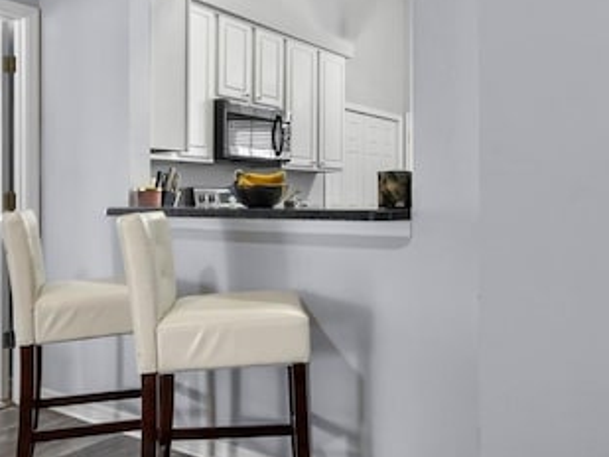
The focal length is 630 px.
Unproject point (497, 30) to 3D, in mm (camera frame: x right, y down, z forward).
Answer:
(584, -598, 1831)

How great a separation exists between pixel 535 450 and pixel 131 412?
1.81 metres

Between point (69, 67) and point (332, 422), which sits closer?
point (332, 422)

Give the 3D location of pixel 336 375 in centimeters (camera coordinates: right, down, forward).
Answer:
(11, 51, 221)

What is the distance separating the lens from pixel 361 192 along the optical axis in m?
5.85

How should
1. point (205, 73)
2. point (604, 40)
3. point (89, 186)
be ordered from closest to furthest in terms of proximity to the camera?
point (604, 40) → point (89, 186) → point (205, 73)

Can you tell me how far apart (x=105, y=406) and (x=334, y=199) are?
2939 millimetres

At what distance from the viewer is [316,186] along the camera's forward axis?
211 inches

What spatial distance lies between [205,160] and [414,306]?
84.0 inches

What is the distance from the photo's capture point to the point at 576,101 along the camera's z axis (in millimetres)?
1886

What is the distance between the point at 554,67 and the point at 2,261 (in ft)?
9.37

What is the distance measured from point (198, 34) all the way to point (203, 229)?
5.06ft

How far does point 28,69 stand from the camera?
326 cm

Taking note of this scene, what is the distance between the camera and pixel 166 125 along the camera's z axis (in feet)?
11.0

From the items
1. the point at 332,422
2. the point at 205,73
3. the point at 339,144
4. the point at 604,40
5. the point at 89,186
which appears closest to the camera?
the point at 604,40

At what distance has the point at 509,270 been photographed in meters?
1.87

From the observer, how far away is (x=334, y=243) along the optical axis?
220 centimetres

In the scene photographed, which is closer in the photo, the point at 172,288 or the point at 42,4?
the point at 172,288

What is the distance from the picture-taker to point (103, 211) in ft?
9.91

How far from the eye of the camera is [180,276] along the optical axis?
8.90 ft

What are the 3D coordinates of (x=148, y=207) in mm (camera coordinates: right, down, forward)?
(-670, -94, 2772)

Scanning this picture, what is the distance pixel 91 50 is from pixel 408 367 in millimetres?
2137

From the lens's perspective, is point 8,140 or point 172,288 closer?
point 172,288
